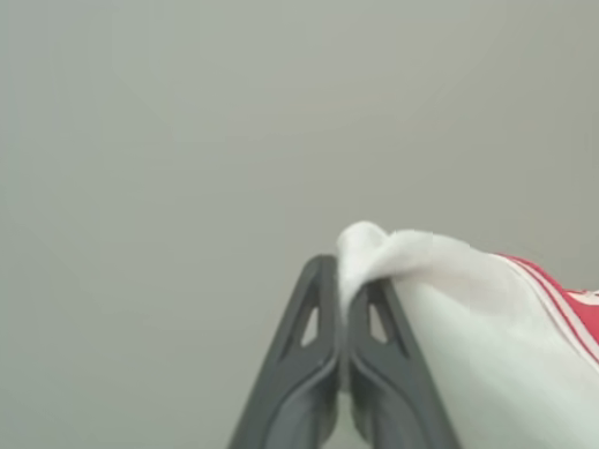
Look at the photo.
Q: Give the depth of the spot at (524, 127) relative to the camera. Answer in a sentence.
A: The depth of the spot at (524, 127) is 54 cm.
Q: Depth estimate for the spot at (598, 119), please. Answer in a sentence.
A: Relative to the camera, the spot at (598, 119) sits at a depth of 56 cm.
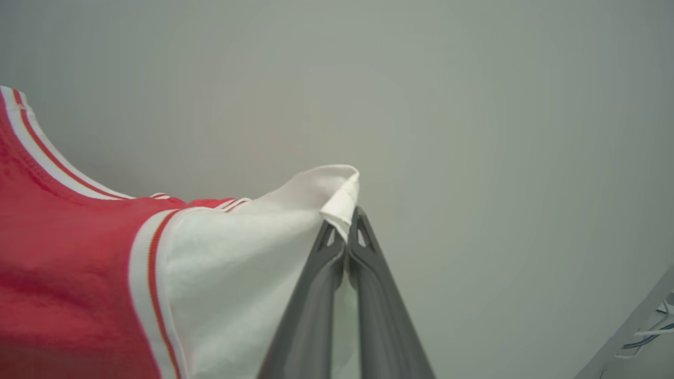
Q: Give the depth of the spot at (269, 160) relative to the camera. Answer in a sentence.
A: The depth of the spot at (269, 160) is 28 cm.
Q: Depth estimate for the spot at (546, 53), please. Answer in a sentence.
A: Relative to the camera, the spot at (546, 53) sits at a depth of 25 cm.
